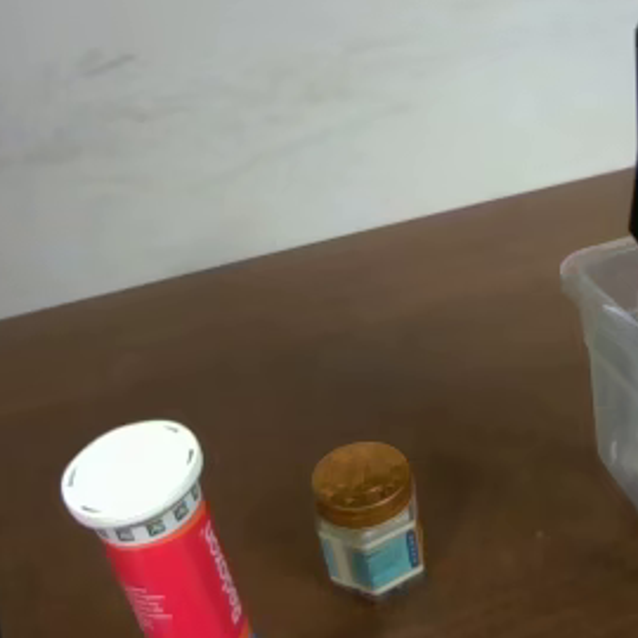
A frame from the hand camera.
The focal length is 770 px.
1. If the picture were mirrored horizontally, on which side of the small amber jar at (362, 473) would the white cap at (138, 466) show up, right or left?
Right.
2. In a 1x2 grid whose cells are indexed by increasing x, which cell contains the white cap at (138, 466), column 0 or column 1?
Column 0.
